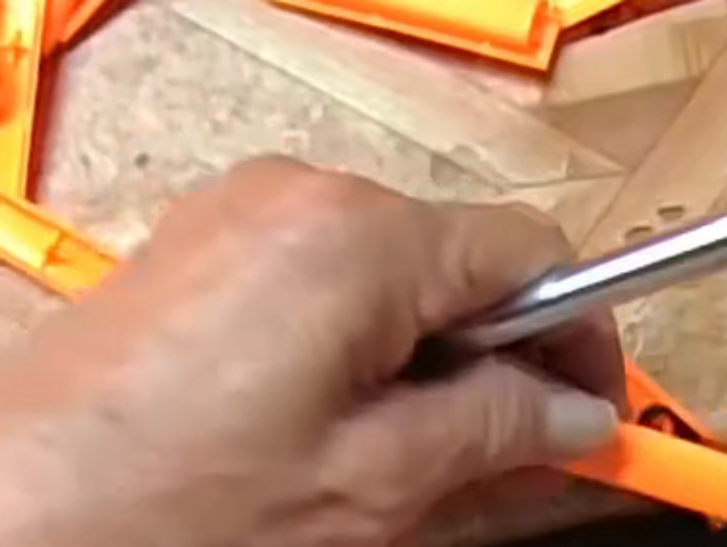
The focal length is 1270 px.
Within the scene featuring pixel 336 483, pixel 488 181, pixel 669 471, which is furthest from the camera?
pixel 488 181

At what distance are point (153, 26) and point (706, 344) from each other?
15.5cm

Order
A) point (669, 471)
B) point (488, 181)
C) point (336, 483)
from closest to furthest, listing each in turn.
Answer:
point (336, 483)
point (669, 471)
point (488, 181)

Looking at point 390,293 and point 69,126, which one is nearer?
point 390,293

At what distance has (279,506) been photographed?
0.198 meters

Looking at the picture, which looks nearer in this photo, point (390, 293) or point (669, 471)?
point (390, 293)

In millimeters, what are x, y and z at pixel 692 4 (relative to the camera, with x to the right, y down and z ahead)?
(80, -66, 304)

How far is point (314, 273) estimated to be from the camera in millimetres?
202

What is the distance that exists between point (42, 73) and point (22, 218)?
3.7 centimetres

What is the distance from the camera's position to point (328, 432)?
0.203 meters

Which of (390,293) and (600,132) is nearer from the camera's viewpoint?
(390,293)

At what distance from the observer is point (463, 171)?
299 millimetres

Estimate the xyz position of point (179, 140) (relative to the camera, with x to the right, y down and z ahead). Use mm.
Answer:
(-44, -32, 311)

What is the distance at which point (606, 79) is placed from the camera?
30.1 centimetres

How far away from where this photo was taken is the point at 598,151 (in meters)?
0.297

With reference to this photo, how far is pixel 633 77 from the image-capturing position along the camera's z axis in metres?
0.300

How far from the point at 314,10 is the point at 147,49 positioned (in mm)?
42

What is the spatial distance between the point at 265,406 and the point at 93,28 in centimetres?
15.4

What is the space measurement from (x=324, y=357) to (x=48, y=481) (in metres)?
0.045

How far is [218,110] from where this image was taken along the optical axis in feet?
1.022

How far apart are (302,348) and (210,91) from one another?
13.0cm

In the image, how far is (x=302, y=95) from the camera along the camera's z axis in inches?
12.17

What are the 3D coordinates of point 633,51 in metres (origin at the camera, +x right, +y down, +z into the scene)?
(0.065, -0.054, 0.302)
